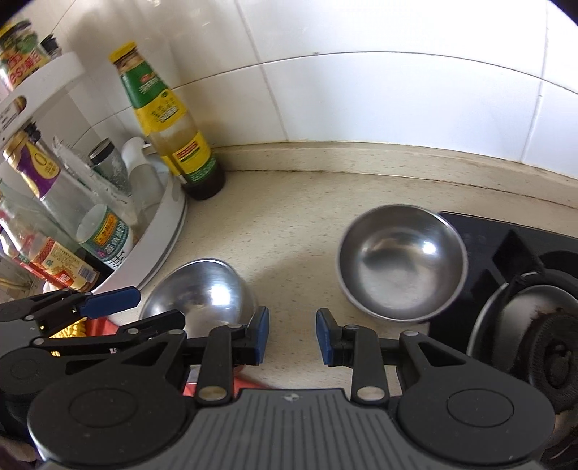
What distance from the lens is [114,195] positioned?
34.1cm

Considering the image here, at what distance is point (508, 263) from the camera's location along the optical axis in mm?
190

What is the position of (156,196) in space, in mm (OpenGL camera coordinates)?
(-192, 76, -342)

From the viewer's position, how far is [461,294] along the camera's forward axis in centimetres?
22.4

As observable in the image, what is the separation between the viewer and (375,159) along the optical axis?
1.048 feet

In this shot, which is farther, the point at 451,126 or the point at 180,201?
the point at 180,201

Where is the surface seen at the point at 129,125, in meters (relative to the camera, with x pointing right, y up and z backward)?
(-0.311, 0.237, -0.405)

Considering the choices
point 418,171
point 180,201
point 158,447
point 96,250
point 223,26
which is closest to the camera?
point 158,447

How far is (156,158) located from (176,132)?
132 mm

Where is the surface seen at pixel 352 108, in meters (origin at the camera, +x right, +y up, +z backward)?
(0.071, 0.168, -0.283)

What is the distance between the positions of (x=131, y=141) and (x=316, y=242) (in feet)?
1.271

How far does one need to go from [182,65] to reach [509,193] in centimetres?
47.2

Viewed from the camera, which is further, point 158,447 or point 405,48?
point 405,48

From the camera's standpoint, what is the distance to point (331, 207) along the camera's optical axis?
0.330 meters

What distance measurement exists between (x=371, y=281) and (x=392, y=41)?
0.241 m

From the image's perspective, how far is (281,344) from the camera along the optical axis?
0.830ft

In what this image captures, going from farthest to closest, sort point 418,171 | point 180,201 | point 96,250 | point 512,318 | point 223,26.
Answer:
point 180,201 > point 418,171 > point 96,250 > point 223,26 > point 512,318

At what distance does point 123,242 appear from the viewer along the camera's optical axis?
288 mm

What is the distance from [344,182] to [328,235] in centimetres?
8.7

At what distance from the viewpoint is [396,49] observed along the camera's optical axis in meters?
0.201

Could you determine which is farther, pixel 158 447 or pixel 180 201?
pixel 180 201

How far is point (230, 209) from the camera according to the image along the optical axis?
1.237ft

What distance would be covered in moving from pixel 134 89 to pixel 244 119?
161 mm
